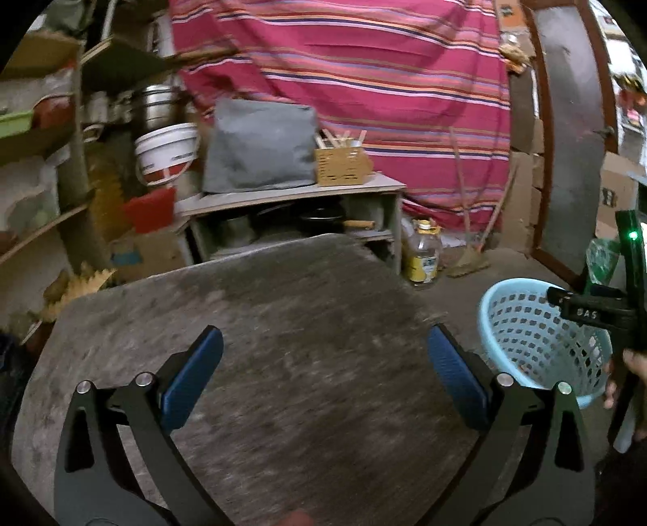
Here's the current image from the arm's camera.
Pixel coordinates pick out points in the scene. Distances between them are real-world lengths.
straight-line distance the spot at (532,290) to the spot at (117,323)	73cm
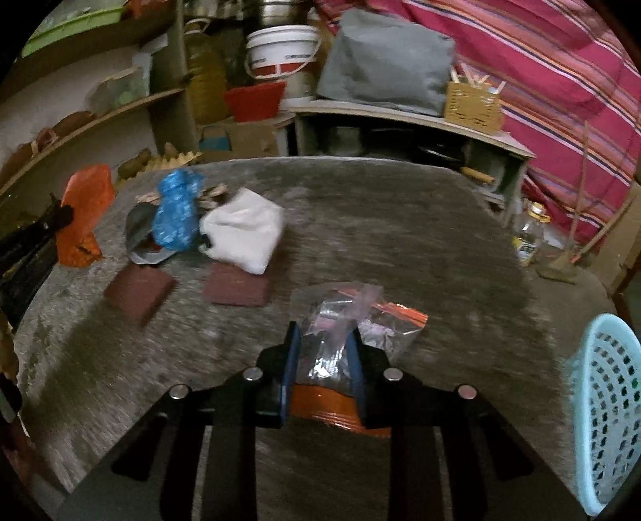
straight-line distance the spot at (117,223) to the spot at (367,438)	47cm
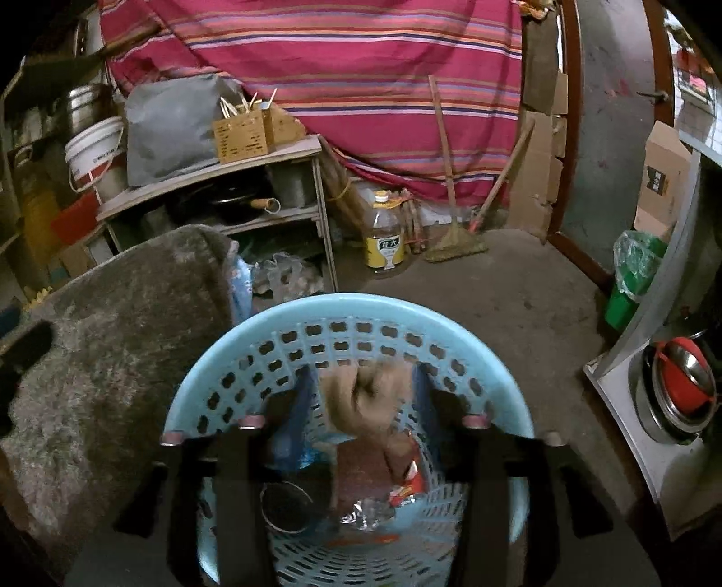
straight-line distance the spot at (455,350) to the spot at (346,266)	99cm
